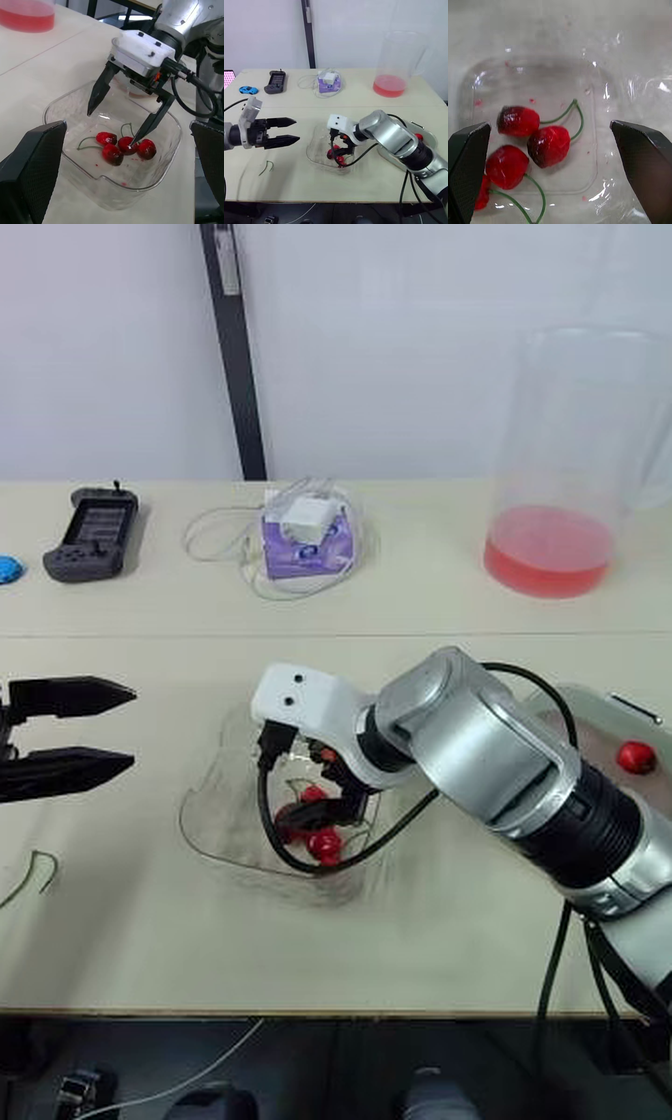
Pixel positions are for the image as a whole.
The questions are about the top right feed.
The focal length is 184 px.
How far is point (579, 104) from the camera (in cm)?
15.0
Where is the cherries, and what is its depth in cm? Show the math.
Position in the image: (546, 144)
Edge pixels: (527, 152), (570, 140)
Size in pixels = √((570 - 527)² + (152 - 140)²) = 45 px
Real size ≈ 3.3 cm
Distance = focal length · real size / size in pixels = 184 · 3.3 / 45 = 13.5 cm
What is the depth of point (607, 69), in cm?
15.2
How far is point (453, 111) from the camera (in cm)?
14.8
